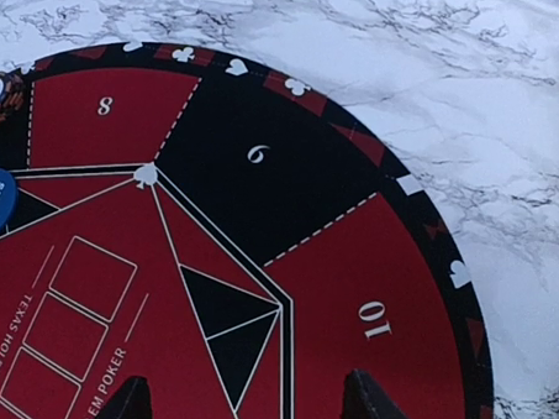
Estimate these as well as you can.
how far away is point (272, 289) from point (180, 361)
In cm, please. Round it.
6 centimeters
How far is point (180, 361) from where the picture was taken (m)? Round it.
0.21 meters
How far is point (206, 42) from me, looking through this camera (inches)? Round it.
11 inches
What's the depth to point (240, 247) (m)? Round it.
0.23 meters
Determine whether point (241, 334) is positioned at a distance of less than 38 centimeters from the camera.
yep
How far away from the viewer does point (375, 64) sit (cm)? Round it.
27 centimeters
